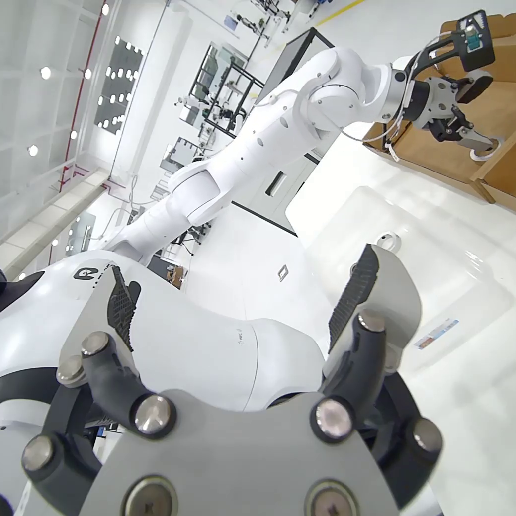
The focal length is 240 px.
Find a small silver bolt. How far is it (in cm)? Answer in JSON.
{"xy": [38, 453], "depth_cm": 5.8}
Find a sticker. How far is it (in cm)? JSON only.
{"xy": [449, 323], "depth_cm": 33.0}
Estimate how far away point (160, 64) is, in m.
4.255
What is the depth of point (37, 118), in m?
3.787
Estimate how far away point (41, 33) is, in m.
3.064
